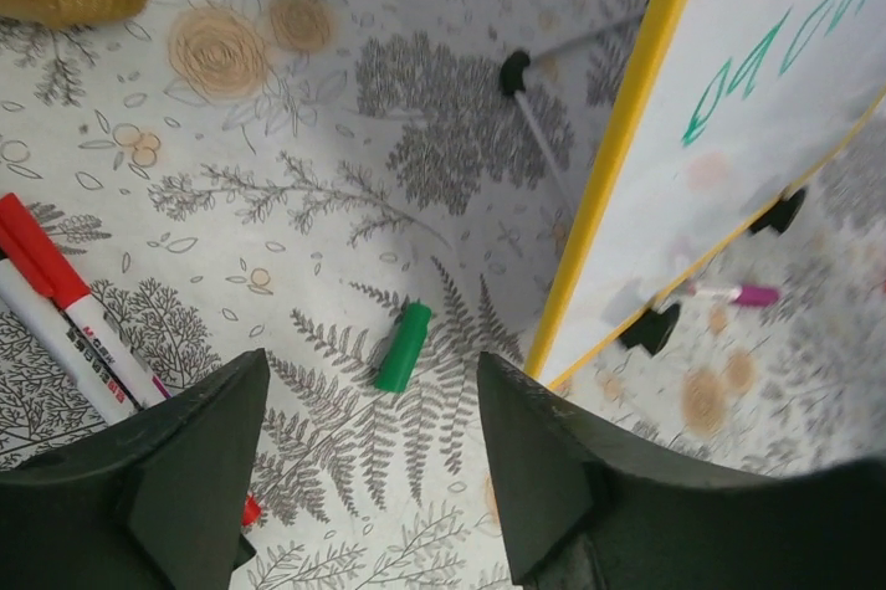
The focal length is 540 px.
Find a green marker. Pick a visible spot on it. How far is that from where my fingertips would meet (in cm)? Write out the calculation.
Where the fingertips would meet: pixel (369, 365), depth ≈ 14.9 cm
Green marker: pixel (399, 363), depth ≈ 22.7 cm
Ahead = object depth − fingertip depth = 22.7 − 14.9 = 7.8 cm
Right of the fingertips ≈ 1.1 cm
Down from the fingertips ≈ 0.9 cm
Straight-line distance = √(ahead² + right² + down²) = √(7.8² + 1.1² + 0.9²) = 7.9 cm
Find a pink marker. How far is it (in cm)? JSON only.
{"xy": [742, 295], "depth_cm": 33.6}
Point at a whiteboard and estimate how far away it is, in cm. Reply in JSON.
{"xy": [779, 62], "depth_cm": 18.4}
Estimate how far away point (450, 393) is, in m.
0.247
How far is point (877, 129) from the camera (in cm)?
45.1
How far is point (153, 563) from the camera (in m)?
0.072
